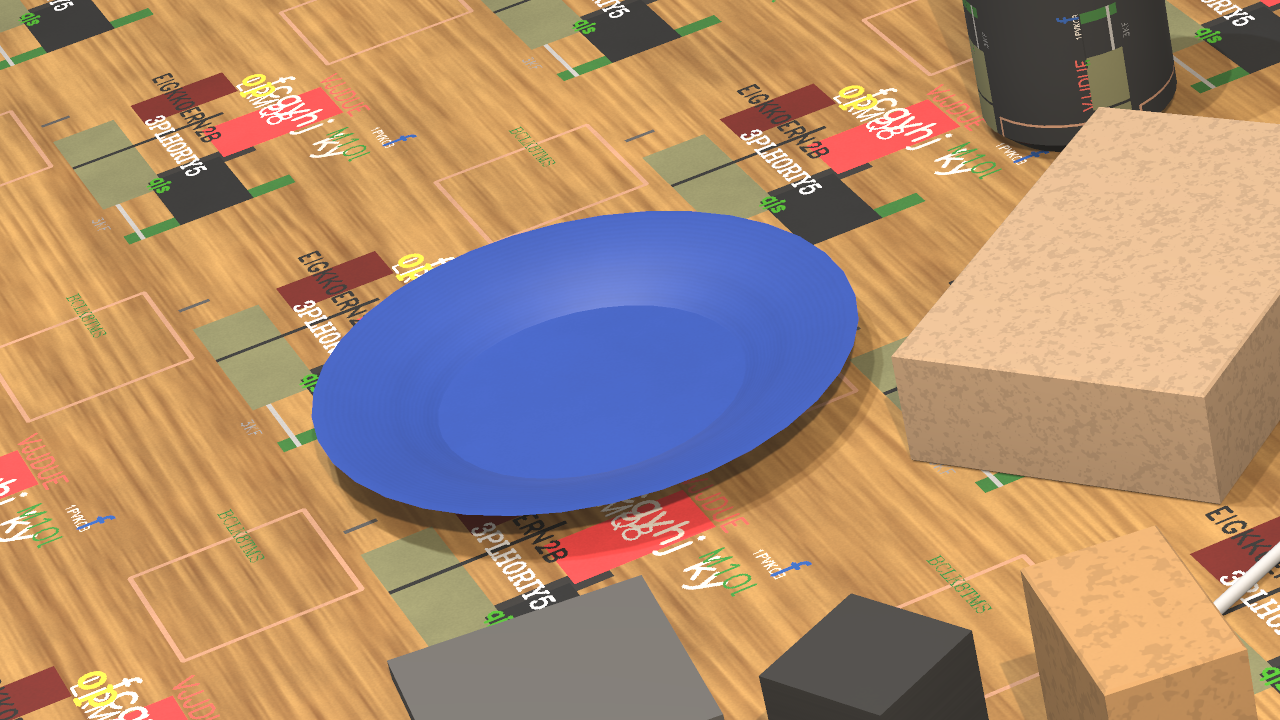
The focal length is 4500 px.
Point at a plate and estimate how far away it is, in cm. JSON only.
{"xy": [584, 363], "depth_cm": 142.1}
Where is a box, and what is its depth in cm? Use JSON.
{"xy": [1115, 317], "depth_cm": 131.8}
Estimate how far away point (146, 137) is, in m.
1.62
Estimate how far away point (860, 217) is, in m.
1.47
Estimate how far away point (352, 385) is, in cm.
141.7
